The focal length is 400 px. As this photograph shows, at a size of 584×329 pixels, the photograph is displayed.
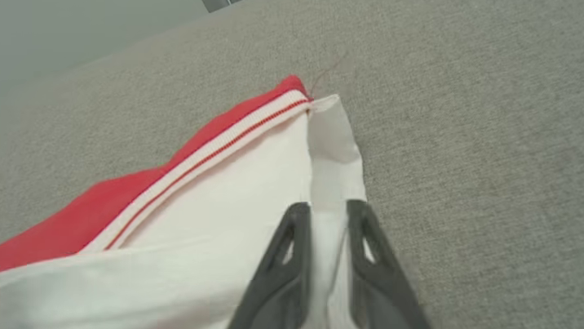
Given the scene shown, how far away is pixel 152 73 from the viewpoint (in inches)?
12.00

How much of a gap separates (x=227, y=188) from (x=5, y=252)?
0.428ft

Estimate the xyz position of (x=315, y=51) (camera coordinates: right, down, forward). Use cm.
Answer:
(1.4, -6.6, 23.7)

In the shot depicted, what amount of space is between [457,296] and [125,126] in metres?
0.218

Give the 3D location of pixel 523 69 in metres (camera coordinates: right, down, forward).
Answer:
(0.100, -0.041, 0.170)

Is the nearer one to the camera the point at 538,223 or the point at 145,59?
the point at 538,223

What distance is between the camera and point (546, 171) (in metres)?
0.136

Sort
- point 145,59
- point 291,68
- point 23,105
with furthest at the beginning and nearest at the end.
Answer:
1. point 23,105
2. point 145,59
3. point 291,68

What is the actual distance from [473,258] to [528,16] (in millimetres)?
134

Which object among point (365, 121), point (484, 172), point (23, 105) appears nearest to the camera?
point (484, 172)

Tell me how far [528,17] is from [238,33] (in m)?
0.188

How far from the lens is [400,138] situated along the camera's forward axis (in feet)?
0.554

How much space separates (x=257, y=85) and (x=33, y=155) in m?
0.169

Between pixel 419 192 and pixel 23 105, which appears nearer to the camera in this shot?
pixel 419 192

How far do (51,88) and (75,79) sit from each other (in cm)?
3.1

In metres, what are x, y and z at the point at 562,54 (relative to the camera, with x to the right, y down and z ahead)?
(0.117, -0.048, 0.168)

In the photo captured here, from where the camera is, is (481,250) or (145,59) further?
(145,59)

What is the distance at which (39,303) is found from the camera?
136 millimetres

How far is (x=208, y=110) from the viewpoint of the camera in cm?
23.4

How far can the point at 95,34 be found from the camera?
2.260 ft

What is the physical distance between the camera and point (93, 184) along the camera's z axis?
0.226 metres

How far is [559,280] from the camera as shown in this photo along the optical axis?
11.4 cm

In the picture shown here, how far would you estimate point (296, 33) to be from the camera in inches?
10.33
